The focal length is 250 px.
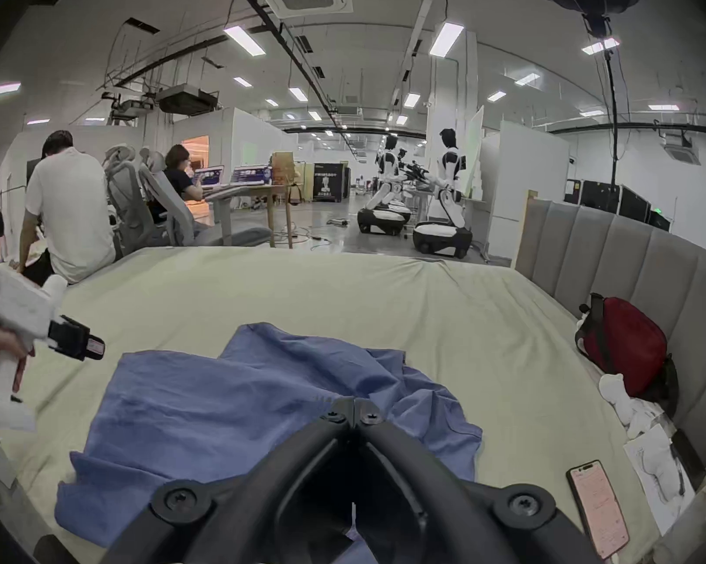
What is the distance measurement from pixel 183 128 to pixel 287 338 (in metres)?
8.42

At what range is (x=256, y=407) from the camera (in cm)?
30.2

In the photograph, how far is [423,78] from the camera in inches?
194.60

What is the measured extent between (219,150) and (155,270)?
266.19 inches

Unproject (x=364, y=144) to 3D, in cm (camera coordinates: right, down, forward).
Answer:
(32.2, -421.8, 690.4)

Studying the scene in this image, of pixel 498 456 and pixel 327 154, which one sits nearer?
pixel 498 456

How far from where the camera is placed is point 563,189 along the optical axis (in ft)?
7.29

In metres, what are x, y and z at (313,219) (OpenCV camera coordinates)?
(-0.768, -1.204, 4.644)

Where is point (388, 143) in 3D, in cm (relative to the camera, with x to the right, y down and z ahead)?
(52.2, -209.1, 334.4)

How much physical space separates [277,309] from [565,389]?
0.67m

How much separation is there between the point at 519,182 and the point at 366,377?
313.5 cm

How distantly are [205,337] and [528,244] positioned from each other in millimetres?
1187

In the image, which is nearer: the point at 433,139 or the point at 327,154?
the point at 433,139

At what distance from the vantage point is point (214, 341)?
1.470ft

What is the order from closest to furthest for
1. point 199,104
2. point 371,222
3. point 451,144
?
point 451,144
point 371,222
point 199,104

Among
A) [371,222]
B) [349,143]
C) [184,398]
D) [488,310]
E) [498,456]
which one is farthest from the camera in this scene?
[349,143]

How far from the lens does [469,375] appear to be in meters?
0.40

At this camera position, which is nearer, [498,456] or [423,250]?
[498,456]

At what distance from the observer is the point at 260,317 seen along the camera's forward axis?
1.801 feet

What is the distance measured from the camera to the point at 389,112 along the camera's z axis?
661.5cm

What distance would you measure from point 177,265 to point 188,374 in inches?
27.80

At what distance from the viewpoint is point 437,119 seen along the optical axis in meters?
4.71

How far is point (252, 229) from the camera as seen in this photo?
4.382 feet
